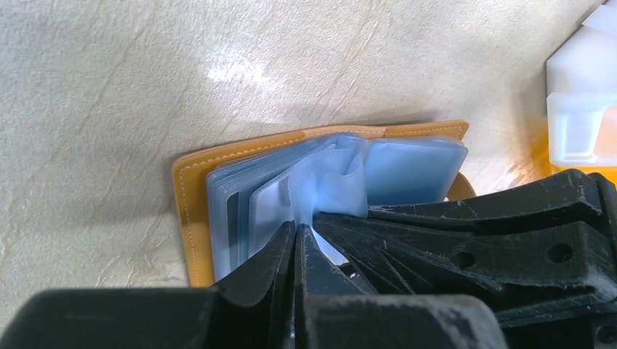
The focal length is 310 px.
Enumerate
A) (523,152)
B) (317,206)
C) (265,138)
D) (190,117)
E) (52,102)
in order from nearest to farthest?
(52,102) → (190,117) → (265,138) → (317,206) → (523,152)

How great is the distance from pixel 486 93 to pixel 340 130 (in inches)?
4.61

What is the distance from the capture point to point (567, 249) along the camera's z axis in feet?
0.346

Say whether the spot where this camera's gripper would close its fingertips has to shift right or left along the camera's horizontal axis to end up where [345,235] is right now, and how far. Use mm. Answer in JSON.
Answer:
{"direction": "right", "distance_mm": 24}

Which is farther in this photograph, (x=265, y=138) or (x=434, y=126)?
(x=434, y=126)

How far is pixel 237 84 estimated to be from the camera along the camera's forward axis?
0.112 metres

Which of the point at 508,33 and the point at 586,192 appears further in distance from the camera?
the point at 508,33

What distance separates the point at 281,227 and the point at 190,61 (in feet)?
0.233

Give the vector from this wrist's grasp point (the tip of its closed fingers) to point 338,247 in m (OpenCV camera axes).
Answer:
(0.021, 0.012, 0.015)

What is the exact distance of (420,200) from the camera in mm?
183

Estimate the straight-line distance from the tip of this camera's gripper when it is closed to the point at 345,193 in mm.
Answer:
30

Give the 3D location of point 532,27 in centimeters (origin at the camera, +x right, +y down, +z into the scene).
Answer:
(12.8, -8.7, 18.1)

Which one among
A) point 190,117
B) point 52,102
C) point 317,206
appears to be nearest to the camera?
point 52,102

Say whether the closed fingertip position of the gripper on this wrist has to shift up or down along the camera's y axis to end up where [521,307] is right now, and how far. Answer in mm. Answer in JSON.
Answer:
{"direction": "down", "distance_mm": 23}

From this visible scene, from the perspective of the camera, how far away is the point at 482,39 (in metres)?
0.164

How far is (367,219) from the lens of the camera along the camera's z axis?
159 millimetres

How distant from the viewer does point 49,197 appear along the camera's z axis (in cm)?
10.4

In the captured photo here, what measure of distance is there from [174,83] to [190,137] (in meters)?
0.022

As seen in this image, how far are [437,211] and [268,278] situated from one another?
3.99 inches

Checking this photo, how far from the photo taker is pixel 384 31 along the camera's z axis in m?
0.130

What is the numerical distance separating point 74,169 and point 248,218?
0.205 feet

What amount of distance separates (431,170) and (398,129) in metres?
0.030

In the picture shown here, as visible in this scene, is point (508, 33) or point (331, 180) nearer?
point (331, 180)

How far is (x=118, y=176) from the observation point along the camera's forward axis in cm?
11.1

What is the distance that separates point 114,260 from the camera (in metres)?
0.135

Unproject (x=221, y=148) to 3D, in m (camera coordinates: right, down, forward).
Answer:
(-0.036, -0.011, 0.123)

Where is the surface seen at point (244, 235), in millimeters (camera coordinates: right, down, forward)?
(-30, 25, 136)
